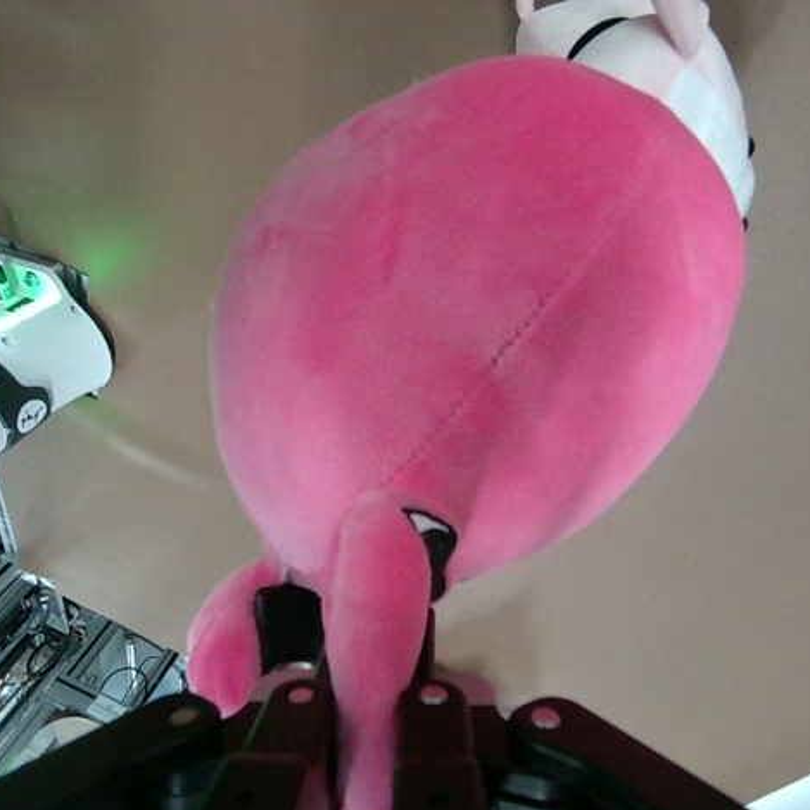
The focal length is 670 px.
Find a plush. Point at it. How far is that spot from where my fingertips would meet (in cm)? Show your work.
Where the fingertips would meet: at (384, 674), depth: about 16.4 cm
Plush: at (480, 294), depth: about 14.9 cm
Forward = object depth - fingertip depth = 14.9 - 16.4 = -1.5 cm
Right of the fingertips: about 2.2 cm
Down from the fingertips: about -9.1 cm
Straight-line distance = sqrt(forward^2 + right^2 + down^2) = sqrt((-1.5)^2 + 2.2^2 + (-9.1)^2) = 9.5 cm
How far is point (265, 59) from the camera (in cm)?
47.6
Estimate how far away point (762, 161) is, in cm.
41.7
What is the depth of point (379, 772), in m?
0.11
